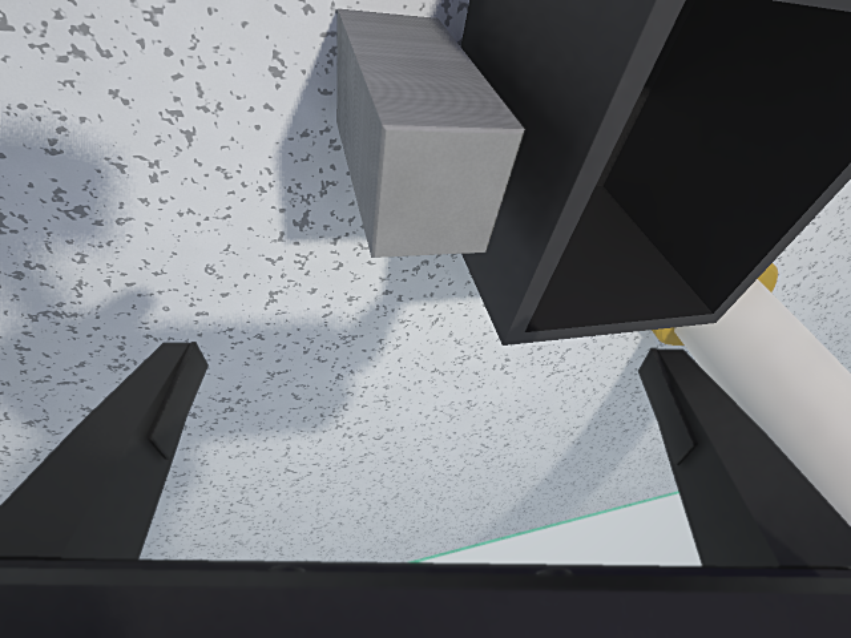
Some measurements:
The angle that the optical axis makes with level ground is 39°.
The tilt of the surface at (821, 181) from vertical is 1°.
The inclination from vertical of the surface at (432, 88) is 0°.
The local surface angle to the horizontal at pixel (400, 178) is 0°.
